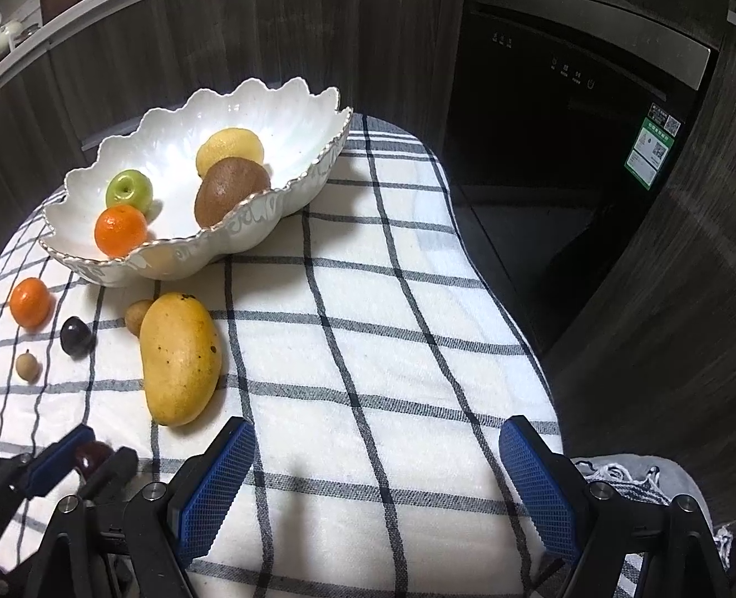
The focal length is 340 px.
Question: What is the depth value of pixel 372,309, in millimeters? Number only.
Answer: 212

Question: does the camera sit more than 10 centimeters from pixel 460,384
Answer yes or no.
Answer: yes

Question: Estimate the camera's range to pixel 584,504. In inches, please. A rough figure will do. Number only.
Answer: 2

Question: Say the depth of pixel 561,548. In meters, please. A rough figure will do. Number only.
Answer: 0.06

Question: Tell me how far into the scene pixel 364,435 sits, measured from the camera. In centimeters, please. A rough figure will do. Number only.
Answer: 16

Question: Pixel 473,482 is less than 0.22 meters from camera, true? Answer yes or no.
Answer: yes

